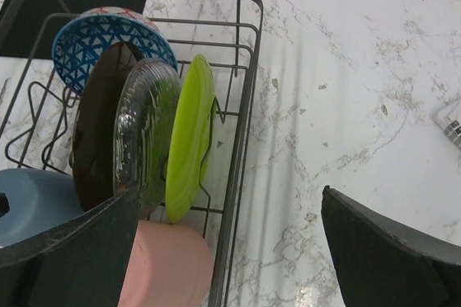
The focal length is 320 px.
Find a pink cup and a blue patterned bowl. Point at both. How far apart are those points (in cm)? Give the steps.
Pink cup: pixel (170, 270), depth ≈ 21.0 cm
Blue patterned bowl: pixel (83, 39), depth ≈ 29.8 cm
Offset across the image ≈ 20.7 cm
Depth offset = 29.8 − 21.0 = 8.8 cm
Total distance = √(offset across the image² + depth offset²) = √(20.7² + 8.8²) = 22.5 cm
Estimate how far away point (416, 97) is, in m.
0.367
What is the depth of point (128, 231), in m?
0.134
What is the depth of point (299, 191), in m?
0.345
